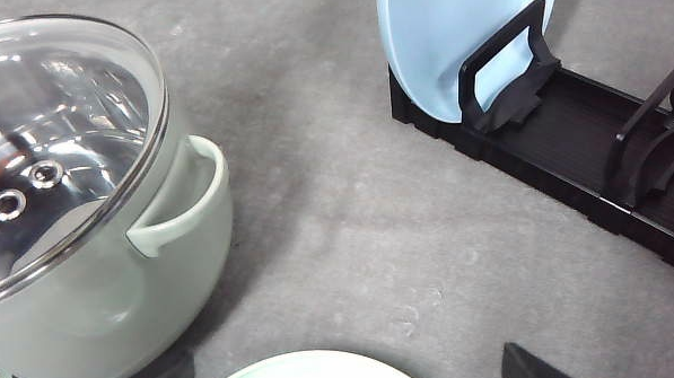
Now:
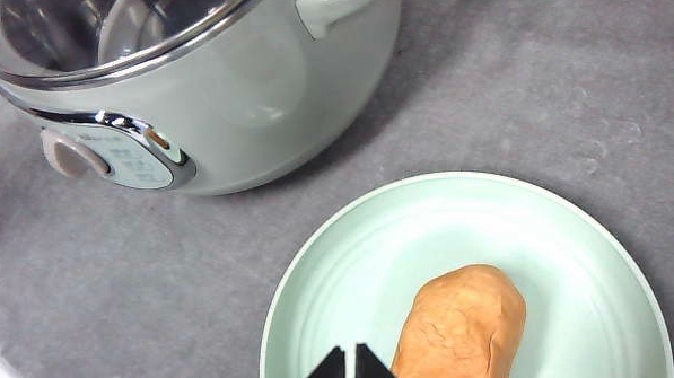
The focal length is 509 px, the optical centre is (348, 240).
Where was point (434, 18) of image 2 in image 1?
[264, 214]
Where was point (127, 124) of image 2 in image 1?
out of view
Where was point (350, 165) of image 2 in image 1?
[199, 355]
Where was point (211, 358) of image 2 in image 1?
out of view
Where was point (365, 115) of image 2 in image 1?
[210, 305]
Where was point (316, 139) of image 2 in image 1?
[161, 338]
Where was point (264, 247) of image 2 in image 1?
out of view
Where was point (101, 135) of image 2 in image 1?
out of view
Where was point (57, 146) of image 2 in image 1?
out of view
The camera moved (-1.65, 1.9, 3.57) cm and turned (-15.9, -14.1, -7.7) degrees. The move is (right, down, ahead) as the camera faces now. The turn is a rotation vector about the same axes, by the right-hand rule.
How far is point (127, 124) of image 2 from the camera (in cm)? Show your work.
Same point in image 1: out of view, so can't triangulate
Depth by eye ~ 25.5 cm
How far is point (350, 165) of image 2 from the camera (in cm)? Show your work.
Same point in image 1: (199, 355)
Lens distortion: small
Corrected for the turn = (199, 355) rotated by (15.9, 14.1, 7.7) degrees = (326, 198)
Disparity in y = 198 - 165 = 33 px
Pixels from centre = 198 - 240 = -42 px
Depth = (focal length * move down - pixels from centre * move ahead) / disparity = (509 * 1.9 - (-42) * 3.57) / 33 = (967.1 - (-149.94)) / 33 = 1117.04 / 33 = 33.8 cm
